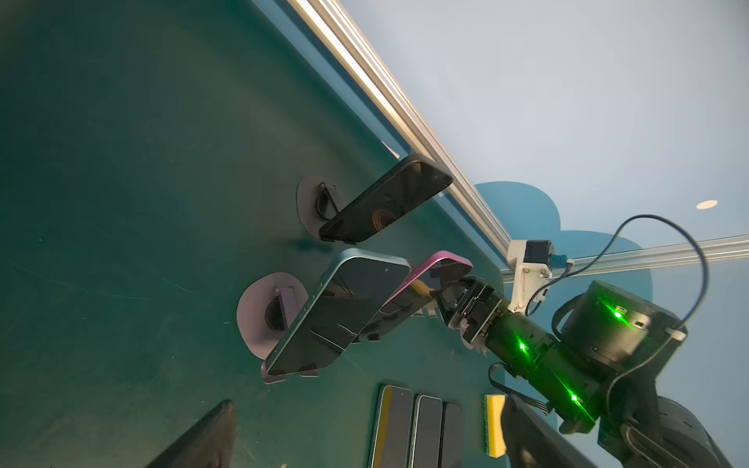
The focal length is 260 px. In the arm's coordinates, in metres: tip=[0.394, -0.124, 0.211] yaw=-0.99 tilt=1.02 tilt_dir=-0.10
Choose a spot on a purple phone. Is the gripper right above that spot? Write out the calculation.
Purple phone: pixel (446, 267)
Where the gripper would land: (202, 368)
Offset right in the picture ≈ 0.139 m
Offset up in the picture ≈ 0.079 m
Picture right, in the arm's axes = (cos(yaw), sin(yaw)) = (cos(-0.99), sin(-0.99)) = (0.549, -0.836)
Picture up, in the arm's axes = (-sin(yaw), cos(yaw)) = (0.836, 0.549)
Move = offset right · picture right + offset up · picture up = 0.139 · (0.549, -0.836) + 0.079 · (0.836, 0.549) = (0.142, -0.073) m
Goal = tip + move = (0.394, -0.124) + (0.142, -0.073) = (0.536, -0.197) m
Distance to move = √(0.142² + (-0.073)²) = 0.160 m
Lined up (within 0.02 m)? 0.160 ≥ 0.02, so no
